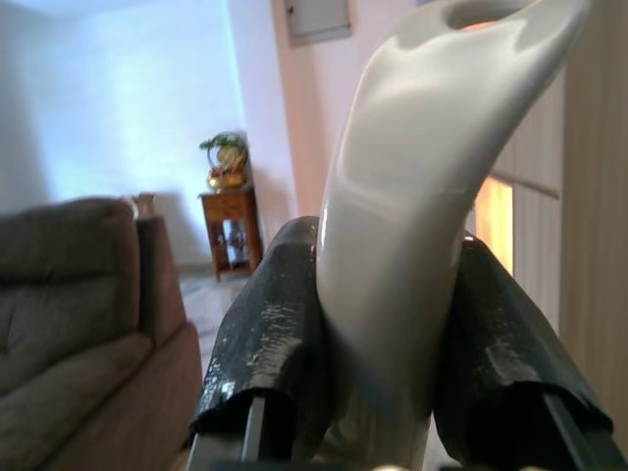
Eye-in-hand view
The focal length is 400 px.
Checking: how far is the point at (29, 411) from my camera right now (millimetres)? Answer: 852 millimetres
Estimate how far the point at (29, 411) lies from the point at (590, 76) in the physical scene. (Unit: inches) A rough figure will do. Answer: 56 inches
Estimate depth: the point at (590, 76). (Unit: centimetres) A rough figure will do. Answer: 88 centimetres
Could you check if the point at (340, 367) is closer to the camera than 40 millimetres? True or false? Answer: false
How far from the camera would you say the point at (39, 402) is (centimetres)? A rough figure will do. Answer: 87 centimetres
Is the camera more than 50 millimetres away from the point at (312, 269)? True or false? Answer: true
